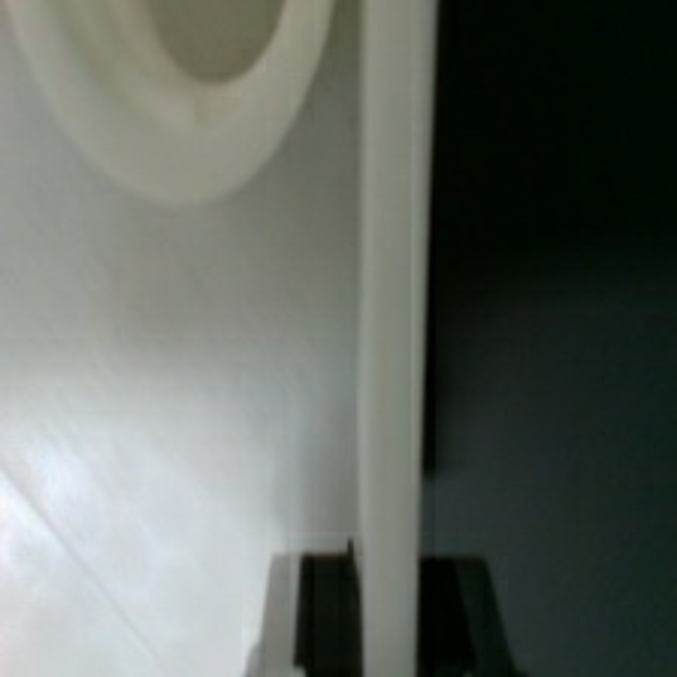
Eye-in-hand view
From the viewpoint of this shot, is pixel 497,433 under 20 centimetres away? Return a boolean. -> true
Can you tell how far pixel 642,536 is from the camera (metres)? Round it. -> Somewhere near 0.12 metres.
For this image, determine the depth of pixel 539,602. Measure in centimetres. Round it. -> Approximately 13 centimetres.
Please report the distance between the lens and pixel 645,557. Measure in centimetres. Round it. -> It's about 12 centimetres away.
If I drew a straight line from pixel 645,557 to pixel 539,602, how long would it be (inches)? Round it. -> About 1 inch, straight-line.
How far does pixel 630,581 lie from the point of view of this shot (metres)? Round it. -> I'd estimate 0.12 metres.
